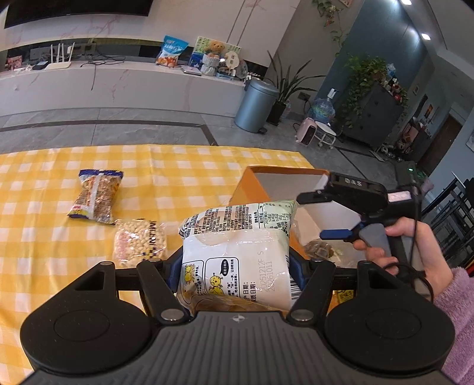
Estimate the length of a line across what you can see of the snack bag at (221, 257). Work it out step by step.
True size ≈ 5.9 cm
Edge pixels: (182, 259), (288, 255)
Apparent size = sqrt((288 - 182)^2 + (259 - 255)^2) = 106 px
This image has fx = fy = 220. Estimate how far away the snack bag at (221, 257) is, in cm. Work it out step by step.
Distance from the camera = focal length * true size / apparent size = 220 * 5.9 / 106 = 12.2 cm
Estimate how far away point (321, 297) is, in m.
0.069
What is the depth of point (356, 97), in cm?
219.9
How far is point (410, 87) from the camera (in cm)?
262.7
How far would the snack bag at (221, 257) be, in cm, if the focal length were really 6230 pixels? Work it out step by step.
Distance from the camera = focal length * true size / apparent size = 6230 * 5.9 / 106 = 346.8 cm
